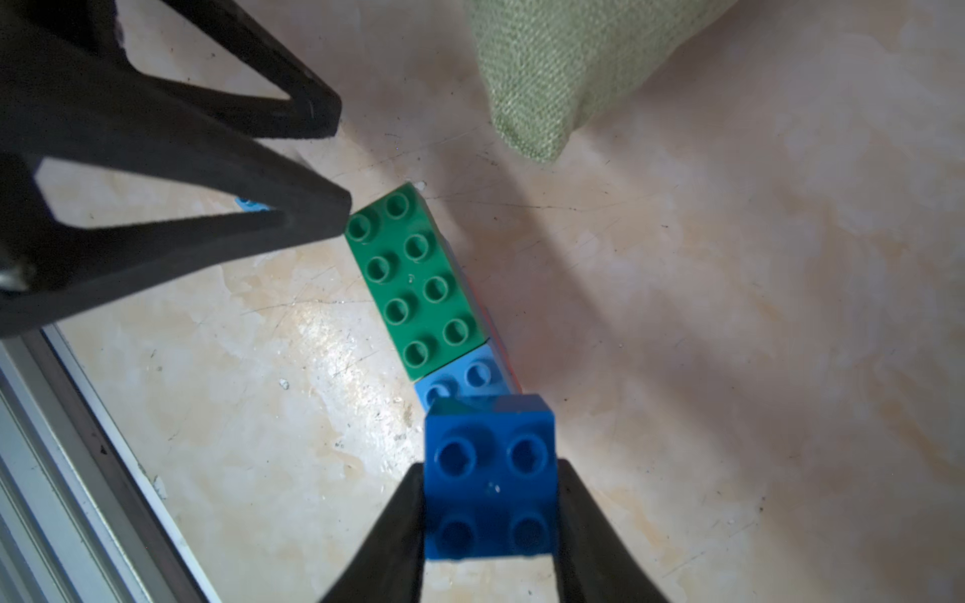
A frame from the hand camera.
Suppose a cable pulls the blue block near 490,438 and the green brick near 433,321 toward the lens at the same speed. Does the blue block near 490,438 arrive first?
Yes

Of the blue block near 490,438 and the green brick near 433,321, is the green brick near 433,321 the one that isn't nearer the camera?
Yes

